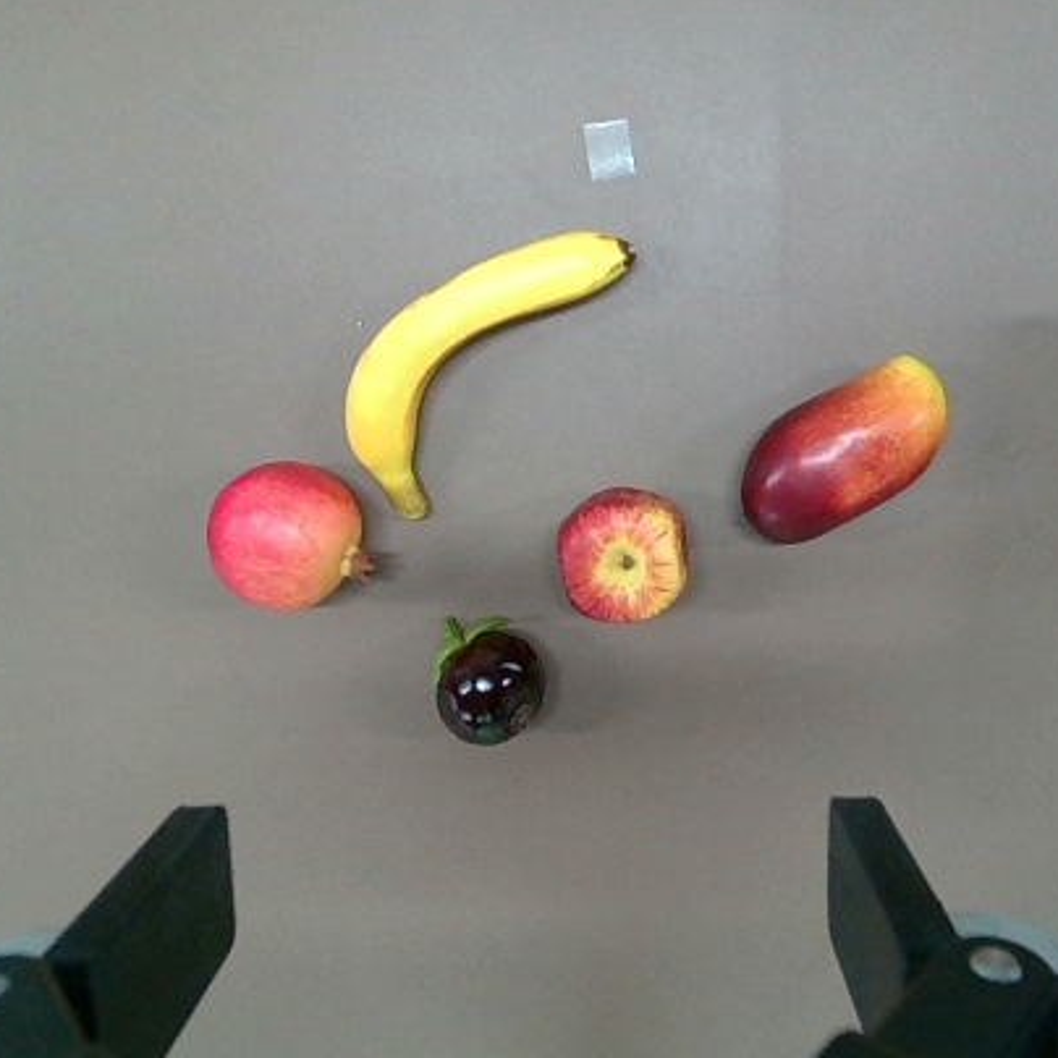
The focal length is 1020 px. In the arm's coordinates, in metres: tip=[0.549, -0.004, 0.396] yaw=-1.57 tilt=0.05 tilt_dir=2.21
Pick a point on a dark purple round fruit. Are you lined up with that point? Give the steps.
Dark purple round fruit: pixel (491, 676)
Where the gripper would land: (611, 467)
Offset right in the picture ≈ -0.064 m
Offset up in the picture ≈ -0.102 m
Picture right, in the arm's axes = (cos(yaw), sin(yaw)) = (cos(-1.57), sin(-1.57)) = (0.001, -1.000)
Picture up, in the arm's axes = (-sin(yaw), cos(yaw)) = (1.000, 0.001)
Move = offset right × picture right + offset up × picture up = -0.064 × (0.001, -1.000) + (-0.102) × (1.000, 0.001) = (-0.102, 0.064) m
Target = tip + move = (0.549, -0.004) + (-0.102, 0.064) = (0.447, 0.060) m
Length of the move = √((-0.102)² + 0.064²) = 0.120 m
Lined up (within 0.02 m)? 0.120 ≥ 0.02, so no
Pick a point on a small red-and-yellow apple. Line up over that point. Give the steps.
Small red-and-yellow apple: pixel (624, 559)
Where the gripper would land: (611, 467)
Offset right in the picture ≈ 0.007 m
Offset up in the picture ≈ -0.037 m
Picture right, in the arm's axes = (cos(yaw), sin(yaw)) = (cos(-1.57), sin(-1.57)) = (0.001, -1.000)
Picture up, in the arm's axes = (-sin(yaw), cos(yaw)) = (1.000, 0.001)
Move = offset right × picture right + offset up × picture up = 0.007 × (0.001, -1.000) + (-0.037) × (1.000, 0.001) = (-0.037, -0.007) m
Target = tip + move = (0.549, -0.004) + (-0.037, -0.007) = (0.512, -0.011) m
Length of the move = √((-0.037)² + (-0.007)²) = 0.038 m
Already lined up (within 0.02 m)? 0.038 ≥ 0.02, so no
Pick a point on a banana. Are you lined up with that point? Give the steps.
Banana: pixel (559, 271)
Where the gripper would land: (611, 467)
Offset right in the picture ≈ -0.024 m
Offset up in the picture ≈ 0.107 m
Picture right, in the arm's axes = (cos(yaw), sin(yaw)) = (cos(-1.57), sin(-1.57)) = (0.001, -1.000)
Picture up, in the arm's axes = (-sin(yaw), cos(yaw)) = (1.000, 0.001)
Move = offset right × picture right + offset up × picture up = -0.024 × (0.001, -1.000) + 0.107 × (1.000, 0.001) = (0.107, 0.024) m
Target = tip + move = (0.549, -0.004) + (0.107, 0.024) = (0.656, 0.020) m
Length of the move = √(0.107² + 0.024²) = 0.110 m
Lined up (within 0.02 m)? 0.110 ≥ 0.02, so no
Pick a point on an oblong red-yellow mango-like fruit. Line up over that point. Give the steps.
Oblong red-yellow mango-like fruit: pixel (862, 441)
Where the gripper would land: (611, 467)
Offset right in the picture ≈ 0.126 m
Offset up in the picture ≈ 0.019 m
Picture right, in the arm's axes = (cos(yaw), sin(yaw)) = (cos(-1.57), sin(-1.57)) = (0.001, -1.000)
Picture up, in the arm's axes = (-sin(yaw), cos(yaw)) = (1.000, 0.001)
Move = offset right × picture right + offset up × picture up = 0.126 × (0.001, -1.000) + 0.019 × (1.000, 0.001) = (0.019, -0.126) m
Target = tip + move = (0.549, -0.004) + (0.019, -0.126) = (0.568, -0.130) m
Length of the move = √(0.019² + (-0.126)²) = 0.127 m
Already lined up (within 0.02 m)? 0.127 ≥ 0.02, so no
